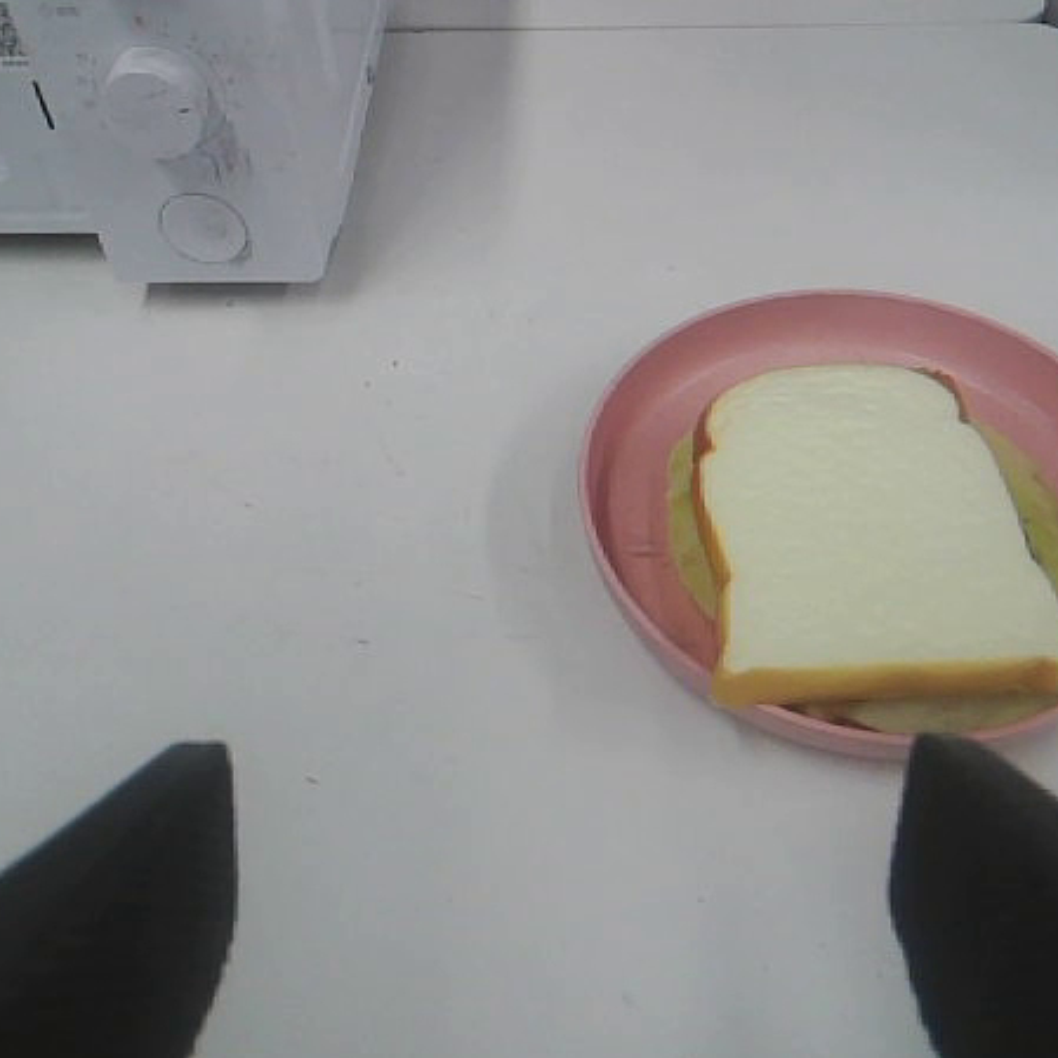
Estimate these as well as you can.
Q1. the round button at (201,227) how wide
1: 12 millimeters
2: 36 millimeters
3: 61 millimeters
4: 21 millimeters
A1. 2: 36 millimeters

